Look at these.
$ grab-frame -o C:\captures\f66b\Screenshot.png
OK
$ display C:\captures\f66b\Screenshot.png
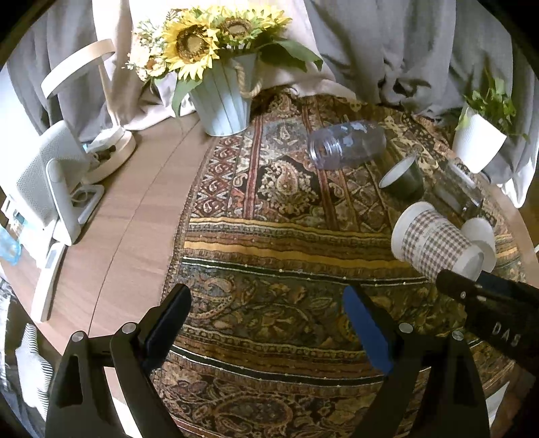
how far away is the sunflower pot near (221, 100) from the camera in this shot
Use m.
0.306
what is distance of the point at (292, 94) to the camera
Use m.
0.436
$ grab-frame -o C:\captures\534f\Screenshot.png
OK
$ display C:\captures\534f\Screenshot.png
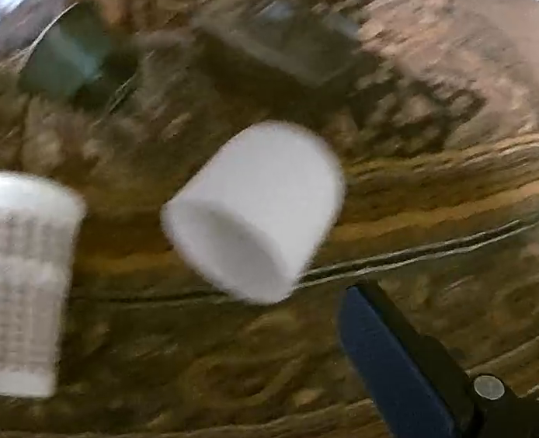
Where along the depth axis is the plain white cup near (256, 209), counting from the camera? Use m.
0.191
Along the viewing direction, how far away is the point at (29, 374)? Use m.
0.177
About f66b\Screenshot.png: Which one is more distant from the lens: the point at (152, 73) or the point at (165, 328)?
point at (152, 73)
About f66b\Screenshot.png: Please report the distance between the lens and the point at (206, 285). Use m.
0.208
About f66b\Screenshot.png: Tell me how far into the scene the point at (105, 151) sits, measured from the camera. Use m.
0.338
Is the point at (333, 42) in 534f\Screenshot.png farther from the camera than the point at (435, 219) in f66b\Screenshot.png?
Yes.
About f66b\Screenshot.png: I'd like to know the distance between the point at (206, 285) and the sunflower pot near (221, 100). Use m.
0.299
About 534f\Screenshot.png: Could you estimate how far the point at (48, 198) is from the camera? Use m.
0.195
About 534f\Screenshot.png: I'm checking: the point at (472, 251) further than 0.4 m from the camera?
No.
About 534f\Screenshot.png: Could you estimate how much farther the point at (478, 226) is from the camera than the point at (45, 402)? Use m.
0.076
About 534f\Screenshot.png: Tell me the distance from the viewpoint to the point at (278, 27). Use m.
0.265
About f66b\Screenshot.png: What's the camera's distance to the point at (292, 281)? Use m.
0.207
